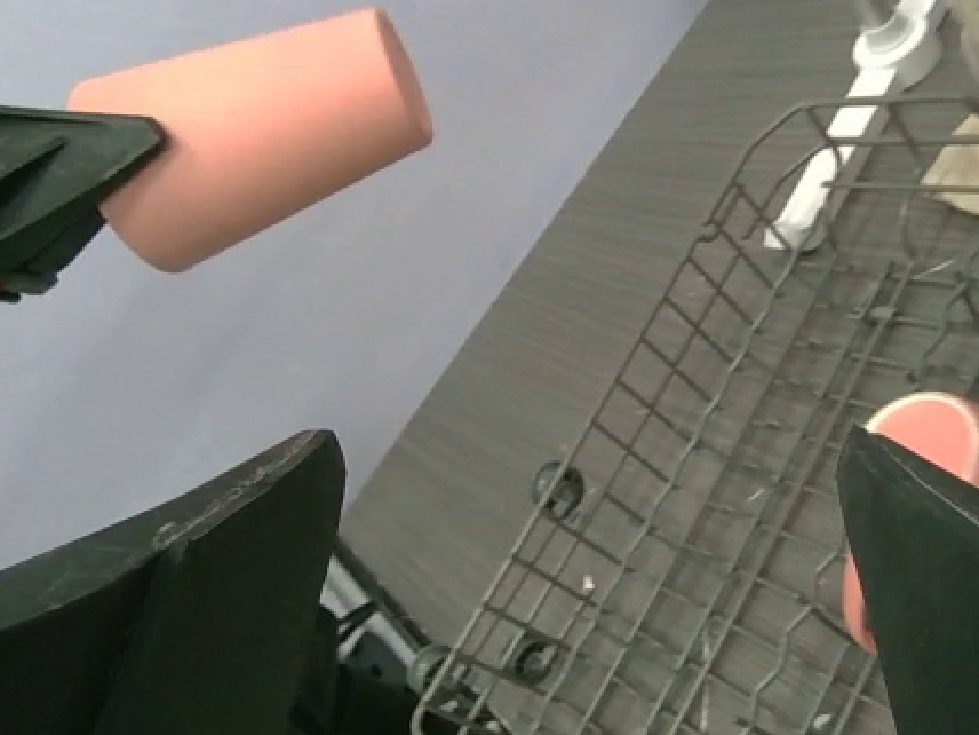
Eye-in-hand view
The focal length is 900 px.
If the gripper moved sideways into the pink mug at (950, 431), which side of the gripper, left or right, would lead into the contact, as the camera sees it?

Right

Suppose a hand presses on the camera-view right side of the pink mug and shoves it sideways; will the pink mug go toward the gripper or away from the gripper?

Toward the gripper

